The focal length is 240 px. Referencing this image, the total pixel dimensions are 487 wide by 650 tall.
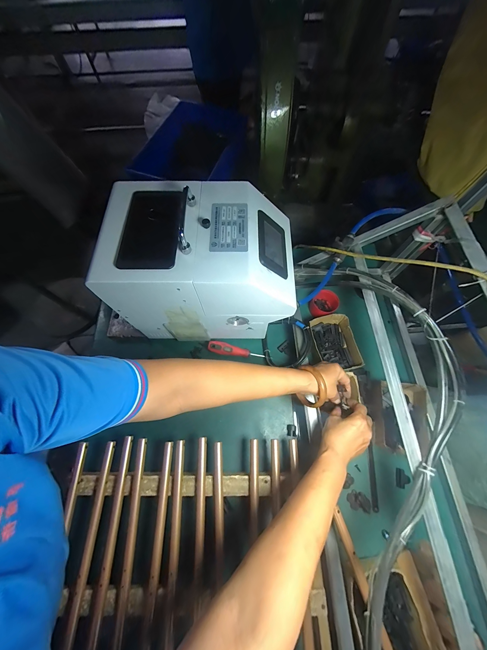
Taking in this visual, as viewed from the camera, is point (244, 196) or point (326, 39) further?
point (326, 39)

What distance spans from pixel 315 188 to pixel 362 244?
0.473 m

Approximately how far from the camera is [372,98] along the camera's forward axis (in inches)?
25.34

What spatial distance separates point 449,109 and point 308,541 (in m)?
1.220

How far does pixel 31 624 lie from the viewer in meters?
0.220

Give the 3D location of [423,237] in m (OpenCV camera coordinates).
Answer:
(0.403, -0.195, 0.526)

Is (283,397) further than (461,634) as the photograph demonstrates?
Yes

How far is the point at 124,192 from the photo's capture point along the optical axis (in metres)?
0.426

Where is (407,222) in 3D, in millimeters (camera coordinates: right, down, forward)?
(343, -214, 494)

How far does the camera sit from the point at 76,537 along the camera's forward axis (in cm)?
43.2

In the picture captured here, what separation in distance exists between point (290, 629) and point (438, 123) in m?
1.288

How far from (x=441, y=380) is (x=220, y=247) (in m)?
0.425

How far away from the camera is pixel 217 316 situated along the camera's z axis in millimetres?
472

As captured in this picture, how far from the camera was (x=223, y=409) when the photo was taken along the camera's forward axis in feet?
1.847

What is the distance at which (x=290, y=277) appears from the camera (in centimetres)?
44.6

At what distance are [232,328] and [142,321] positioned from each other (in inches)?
7.66

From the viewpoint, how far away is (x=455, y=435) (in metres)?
0.709

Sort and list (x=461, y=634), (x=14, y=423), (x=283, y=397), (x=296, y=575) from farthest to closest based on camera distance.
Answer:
(x=283, y=397) → (x=461, y=634) → (x=296, y=575) → (x=14, y=423)

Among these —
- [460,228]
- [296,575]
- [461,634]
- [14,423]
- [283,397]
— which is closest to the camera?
[14,423]

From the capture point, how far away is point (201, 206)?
1.353ft

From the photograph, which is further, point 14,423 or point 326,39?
point 326,39

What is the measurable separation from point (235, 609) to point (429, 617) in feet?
1.358

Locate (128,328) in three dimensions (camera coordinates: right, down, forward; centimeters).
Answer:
(-30.1, 0.8, 61.5)
